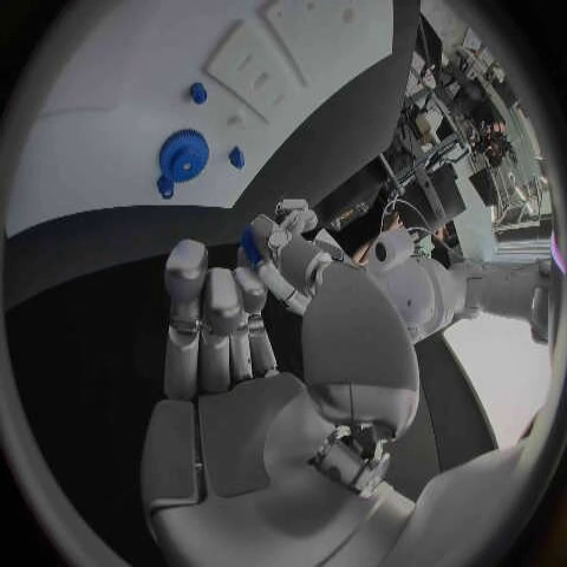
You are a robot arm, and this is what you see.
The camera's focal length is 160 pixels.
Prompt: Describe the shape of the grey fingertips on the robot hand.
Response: They are blocky with rounded edges.

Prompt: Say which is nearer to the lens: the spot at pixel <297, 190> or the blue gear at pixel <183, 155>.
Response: I'd say the blue gear at pixel <183, 155>.

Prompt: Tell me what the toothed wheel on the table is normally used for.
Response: Transmitting rotation between machine parts

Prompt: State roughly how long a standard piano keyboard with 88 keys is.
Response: A standard 88-key piano keyboard is about 1.2 metres long.

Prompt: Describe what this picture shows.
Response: A fisheye view shows a grey robotic hand holding something blue near a white surface with a blue gear and smaller blue parts on it, with cluttered equipment in the background.

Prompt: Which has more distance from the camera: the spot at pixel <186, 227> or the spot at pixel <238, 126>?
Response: The spot at pixel <186, 227> sits farther back.

